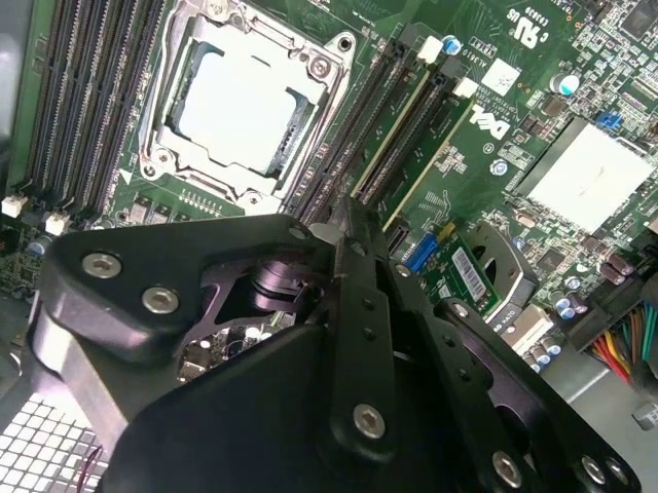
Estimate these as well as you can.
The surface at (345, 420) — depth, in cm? 6.3
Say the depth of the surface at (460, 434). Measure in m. 0.071
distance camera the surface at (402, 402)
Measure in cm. 8.1
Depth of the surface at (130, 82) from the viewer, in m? 0.177
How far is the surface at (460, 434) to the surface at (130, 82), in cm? 18.5
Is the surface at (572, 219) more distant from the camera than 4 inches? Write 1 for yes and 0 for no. 1
